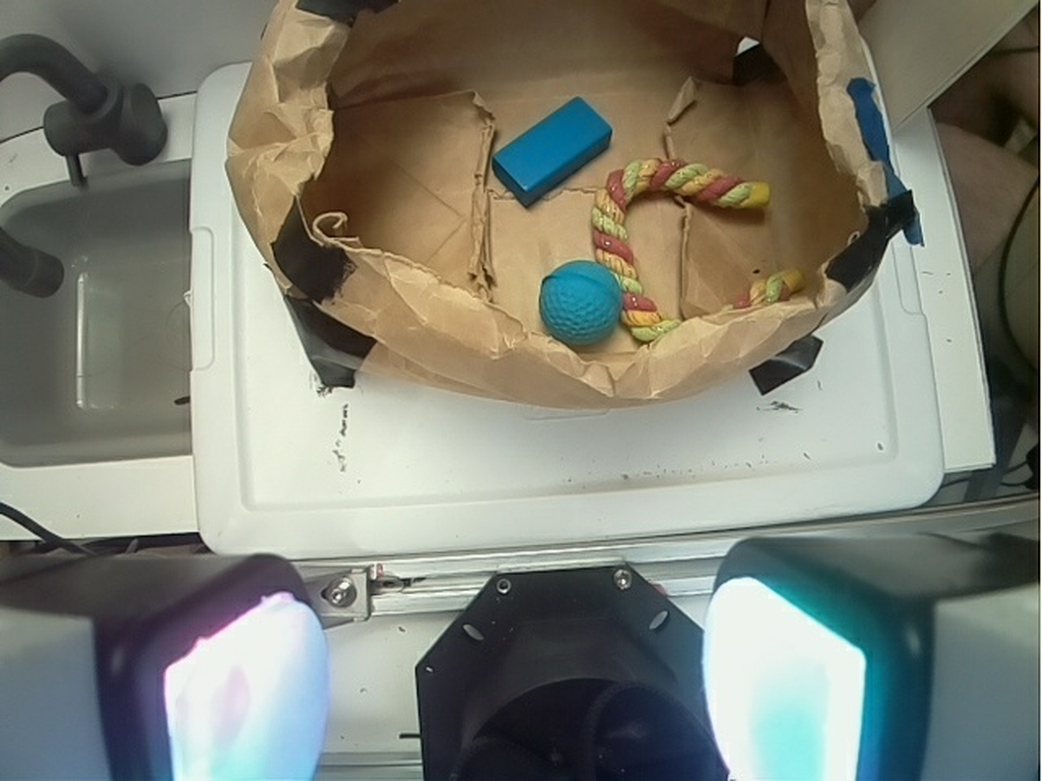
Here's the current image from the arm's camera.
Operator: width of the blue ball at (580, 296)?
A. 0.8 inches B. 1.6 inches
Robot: B. 1.6 inches
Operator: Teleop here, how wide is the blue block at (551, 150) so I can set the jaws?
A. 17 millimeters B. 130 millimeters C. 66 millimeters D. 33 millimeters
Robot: D. 33 millimeters
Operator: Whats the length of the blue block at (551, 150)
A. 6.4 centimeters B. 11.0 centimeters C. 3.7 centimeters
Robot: A. 6.4 centimeters
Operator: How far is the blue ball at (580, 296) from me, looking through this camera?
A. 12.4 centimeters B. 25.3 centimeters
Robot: B. 25.3 centimeters
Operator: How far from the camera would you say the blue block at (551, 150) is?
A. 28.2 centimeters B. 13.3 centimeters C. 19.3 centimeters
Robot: A. 28.2 centimeters
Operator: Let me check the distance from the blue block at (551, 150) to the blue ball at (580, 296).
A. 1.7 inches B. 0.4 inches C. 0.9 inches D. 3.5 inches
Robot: D. 3.5 inches
